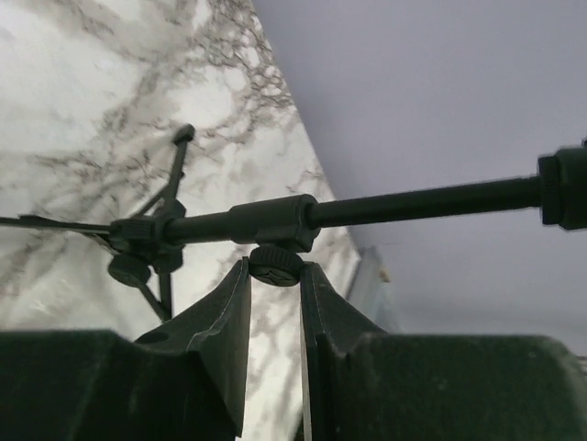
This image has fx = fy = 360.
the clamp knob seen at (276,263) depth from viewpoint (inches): 5.2
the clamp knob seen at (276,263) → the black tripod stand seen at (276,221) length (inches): 0.7
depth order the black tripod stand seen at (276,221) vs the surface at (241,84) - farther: surface at (241,84)
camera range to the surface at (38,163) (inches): 8.1
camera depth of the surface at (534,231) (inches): 19.3
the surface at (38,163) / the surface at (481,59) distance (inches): 16.3
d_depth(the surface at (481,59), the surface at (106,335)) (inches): 13.5
